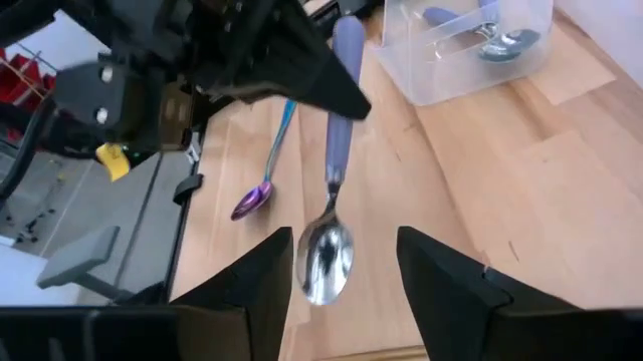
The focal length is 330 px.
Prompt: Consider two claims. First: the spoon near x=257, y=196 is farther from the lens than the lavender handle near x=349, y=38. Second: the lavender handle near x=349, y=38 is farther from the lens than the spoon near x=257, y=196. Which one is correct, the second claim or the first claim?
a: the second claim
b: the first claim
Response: b: the first claim

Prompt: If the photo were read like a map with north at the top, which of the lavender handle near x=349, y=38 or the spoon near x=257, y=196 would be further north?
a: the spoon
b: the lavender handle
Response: b: the lavender handle

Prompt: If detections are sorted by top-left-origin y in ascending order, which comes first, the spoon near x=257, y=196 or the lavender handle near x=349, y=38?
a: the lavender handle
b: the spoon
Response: a: the lavender handle

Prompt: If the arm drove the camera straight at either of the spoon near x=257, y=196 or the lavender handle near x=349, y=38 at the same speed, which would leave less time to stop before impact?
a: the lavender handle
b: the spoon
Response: a: the lavender handle

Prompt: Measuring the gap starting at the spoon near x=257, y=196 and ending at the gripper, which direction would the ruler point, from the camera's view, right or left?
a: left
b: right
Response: b: right

